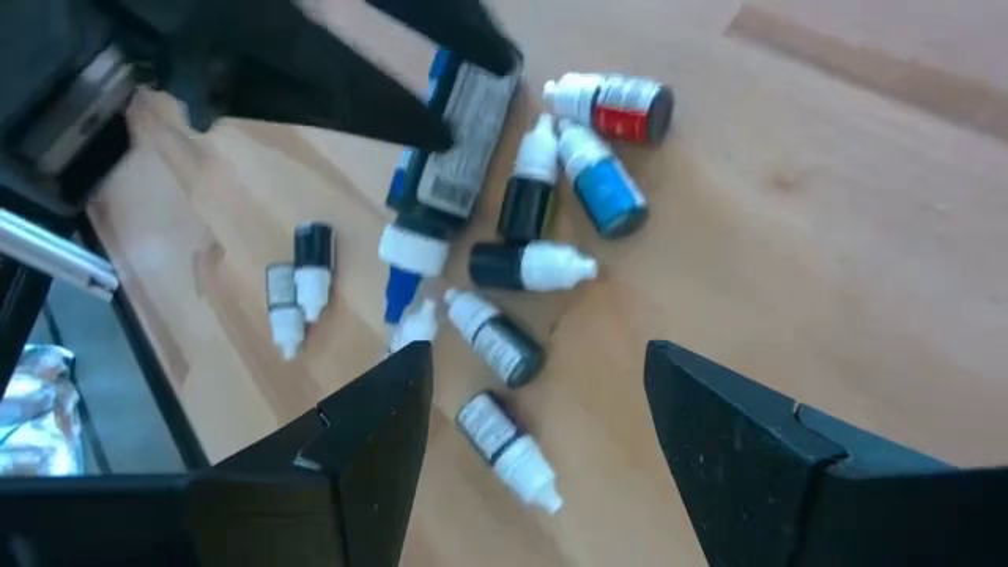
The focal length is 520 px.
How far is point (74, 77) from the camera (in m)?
0.118
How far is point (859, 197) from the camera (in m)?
0.148
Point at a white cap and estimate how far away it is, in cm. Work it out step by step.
Pixel: (558, 266)
Edges: (522, 266), (597, 266)
Size in pixels = 597 − 522 = 75 px
Real size ≈ 2.7 cm
Distance from the camera = focal length × real size ÷ size in pixels = 520 × 2.7 ÷ 75 = 18.7 cm
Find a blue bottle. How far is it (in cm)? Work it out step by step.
Pixel: (615, 202)
Edges: (575, 189), (619, 164)
Size in pixels = √((619 − 575)² + (189 − 164)²) = 51 px
Real size ≈ 1.7 cm
Distance from the camera = focal length × real size ÷ size in pixels = 520 × 1.7 ÷ 51 = 17.3 cm
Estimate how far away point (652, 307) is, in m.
0.176
